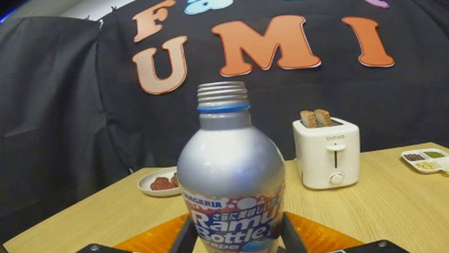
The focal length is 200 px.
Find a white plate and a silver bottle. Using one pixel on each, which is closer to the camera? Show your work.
White plate: pixel (167, 172), depth ≈ 72.6 cm
Silver bottle: pixel (230, 162), depth ≈ 10.1 cm
Compare the depths: 10.1 < 72.6
Answer: silver bottle
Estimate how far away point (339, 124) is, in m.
0.445
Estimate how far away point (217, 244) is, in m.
0.121
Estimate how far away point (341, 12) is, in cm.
52.9
